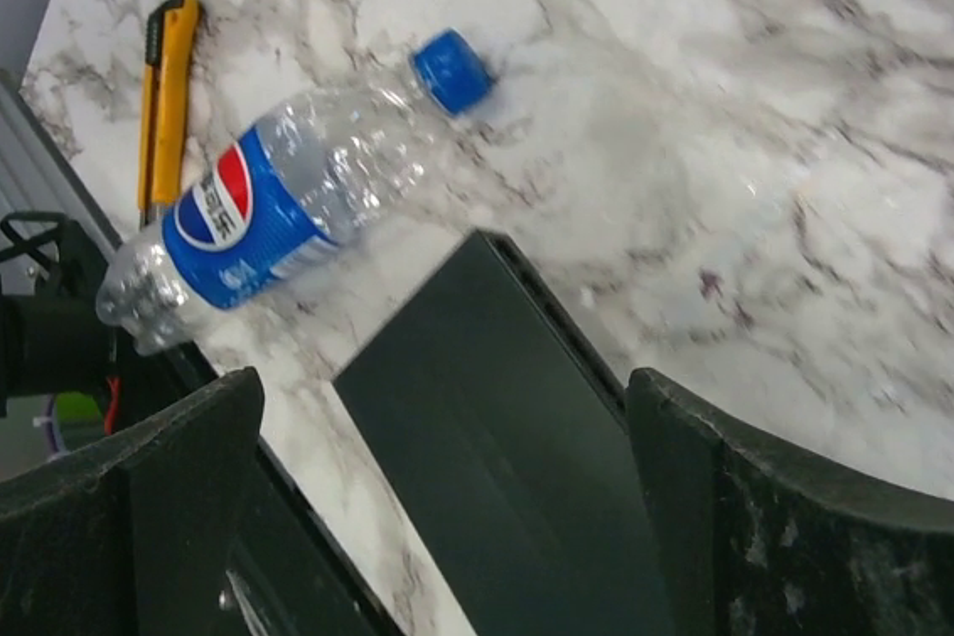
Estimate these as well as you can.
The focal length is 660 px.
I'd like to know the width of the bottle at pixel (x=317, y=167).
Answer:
6.6 cm.
